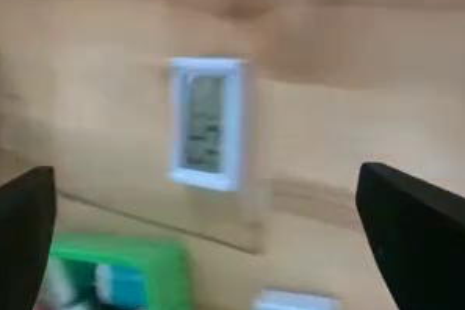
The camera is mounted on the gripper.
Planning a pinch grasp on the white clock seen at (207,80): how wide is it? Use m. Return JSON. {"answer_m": 0.037}
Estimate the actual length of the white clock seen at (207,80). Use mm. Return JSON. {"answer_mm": 64}
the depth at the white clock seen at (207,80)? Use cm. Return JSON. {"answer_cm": 25.0}
